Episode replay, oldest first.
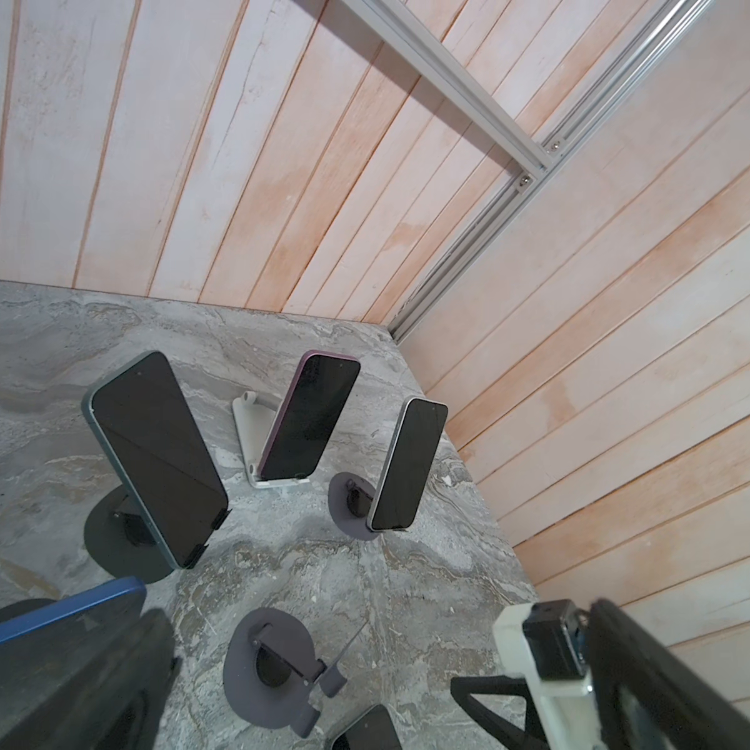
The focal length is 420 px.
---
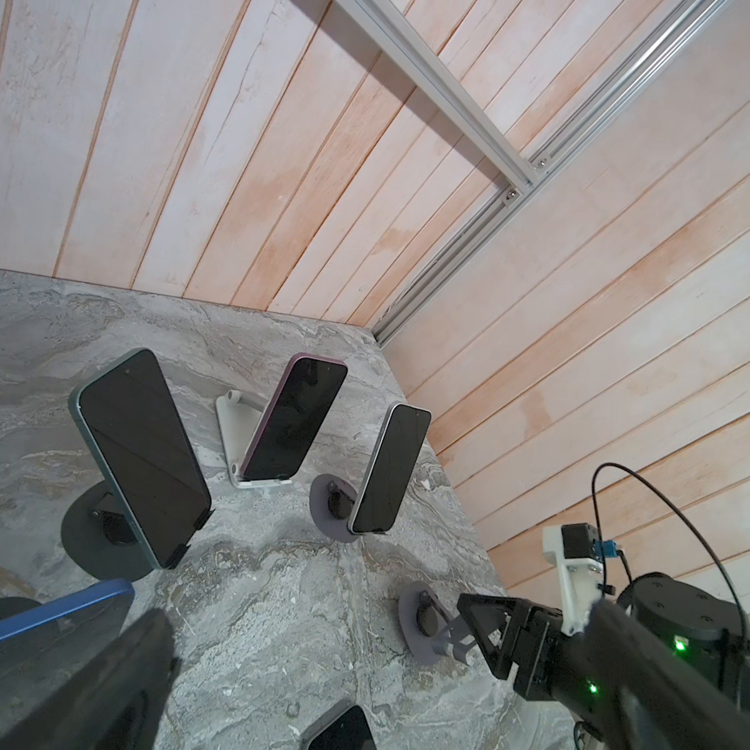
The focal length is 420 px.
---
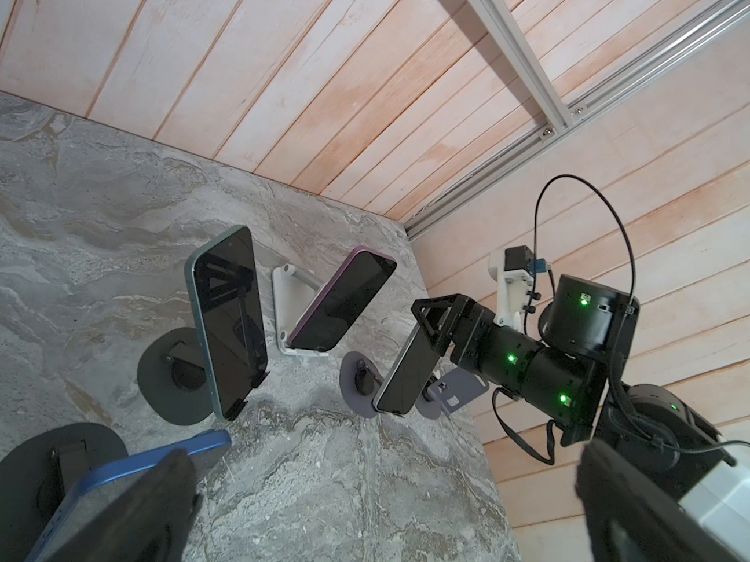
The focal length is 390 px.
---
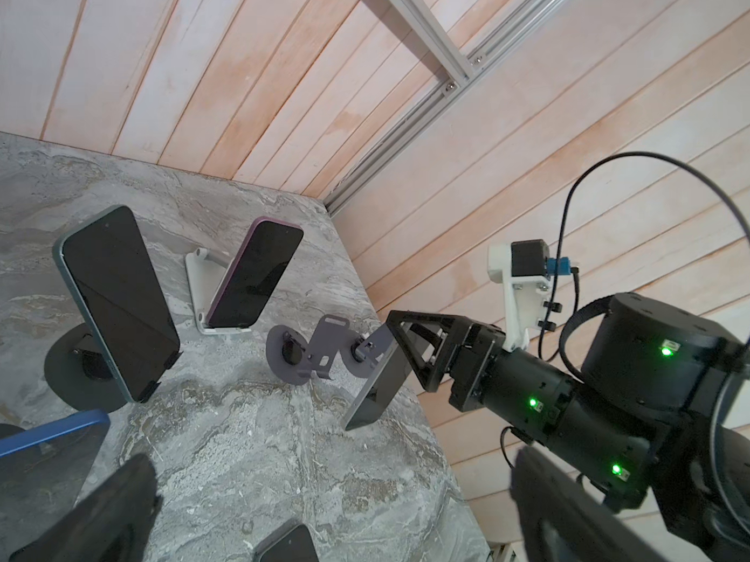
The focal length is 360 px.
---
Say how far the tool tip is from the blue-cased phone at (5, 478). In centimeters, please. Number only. 16.9
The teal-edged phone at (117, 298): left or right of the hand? left
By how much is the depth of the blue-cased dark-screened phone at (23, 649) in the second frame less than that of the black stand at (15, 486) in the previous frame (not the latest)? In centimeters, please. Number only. 8.6
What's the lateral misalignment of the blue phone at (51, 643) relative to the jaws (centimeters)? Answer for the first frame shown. left: 13.6
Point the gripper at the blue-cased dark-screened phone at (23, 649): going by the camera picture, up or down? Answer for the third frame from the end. down
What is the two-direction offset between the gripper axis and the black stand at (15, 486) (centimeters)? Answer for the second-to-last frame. left: 24.2 and down: 16.1
